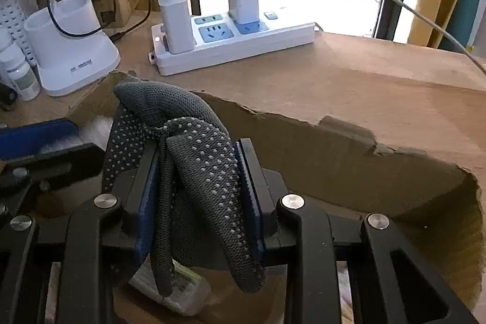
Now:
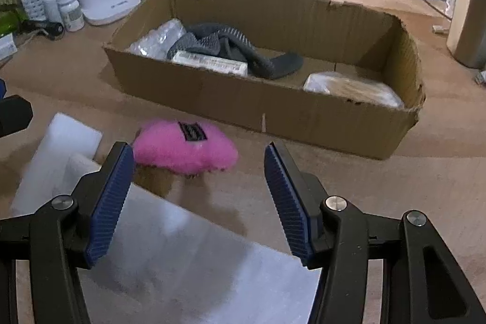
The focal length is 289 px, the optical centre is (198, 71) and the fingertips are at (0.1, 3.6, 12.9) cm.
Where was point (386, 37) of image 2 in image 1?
[447, 197]
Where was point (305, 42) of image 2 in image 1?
[322, 179]
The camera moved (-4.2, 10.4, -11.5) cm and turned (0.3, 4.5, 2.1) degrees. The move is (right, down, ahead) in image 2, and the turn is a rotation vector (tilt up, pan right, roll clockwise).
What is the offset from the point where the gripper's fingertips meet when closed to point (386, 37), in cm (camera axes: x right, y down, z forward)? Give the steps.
Match in image 1: (447, 197)
Lens distortion: too large to triangulate
Estimated depth ≈ 24.1 cm
Right of the camera ≈ 18.7 cm
Down from the camera ≈ -3.3 cm
From the fingertips = (right, down, depth) - fingertips = (18.7, -3.3, 24.1) - (0.1, 3.6, 12.9) = (18.6, -6.9, 11.2) cm
Between the fingers? no
